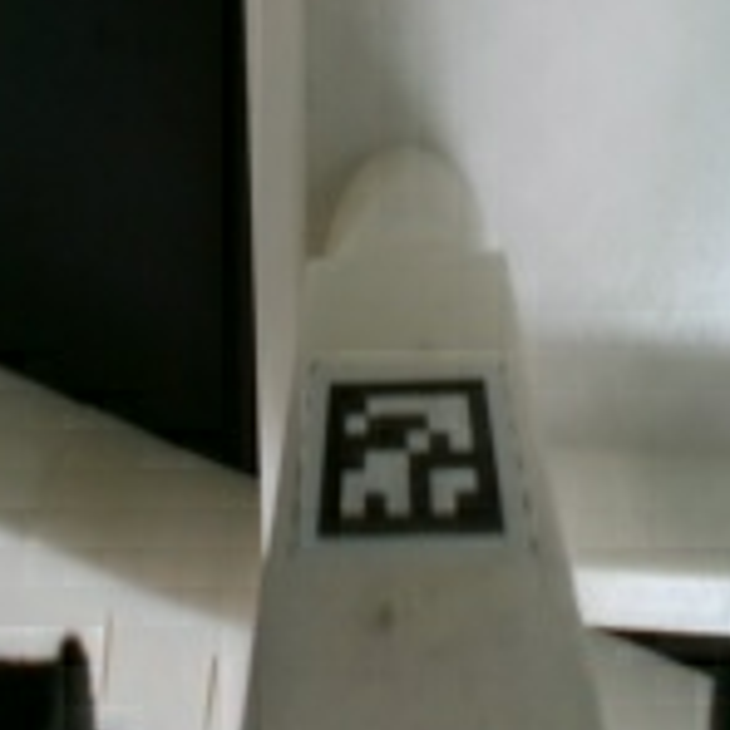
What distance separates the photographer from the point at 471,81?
0.470 ft

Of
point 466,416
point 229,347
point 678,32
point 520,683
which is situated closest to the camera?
point 520,683

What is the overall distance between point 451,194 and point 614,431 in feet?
0.151

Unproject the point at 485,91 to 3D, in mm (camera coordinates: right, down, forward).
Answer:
(22, -29, 144)

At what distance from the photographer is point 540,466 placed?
8.8cm

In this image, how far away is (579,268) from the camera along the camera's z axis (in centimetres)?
15.1

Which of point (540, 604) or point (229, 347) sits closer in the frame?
point (540, 604)

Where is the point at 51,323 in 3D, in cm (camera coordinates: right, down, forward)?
(-6.5, -0.5, 16.0)

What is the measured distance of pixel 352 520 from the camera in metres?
0.084

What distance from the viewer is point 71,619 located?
14.3 centimetres

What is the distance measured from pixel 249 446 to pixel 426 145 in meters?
0.052

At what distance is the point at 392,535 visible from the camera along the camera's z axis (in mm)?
82

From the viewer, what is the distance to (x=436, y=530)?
0.270 feet

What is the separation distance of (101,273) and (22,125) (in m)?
0.022

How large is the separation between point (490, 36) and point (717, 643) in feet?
0.297

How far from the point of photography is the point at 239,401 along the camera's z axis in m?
0.163

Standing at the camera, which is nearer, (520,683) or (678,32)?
(520,683)

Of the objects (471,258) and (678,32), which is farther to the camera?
(678,32)

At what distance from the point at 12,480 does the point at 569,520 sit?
105 mm

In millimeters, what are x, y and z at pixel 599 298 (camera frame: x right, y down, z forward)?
(46, -7, 152)

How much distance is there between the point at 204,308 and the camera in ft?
0.517

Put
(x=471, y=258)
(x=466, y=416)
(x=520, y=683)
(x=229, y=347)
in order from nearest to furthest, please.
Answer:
(x=520, y=683) < (x=466, y=416) < (x=471, y=258) < (x=229, y=347)

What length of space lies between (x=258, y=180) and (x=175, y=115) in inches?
1.34
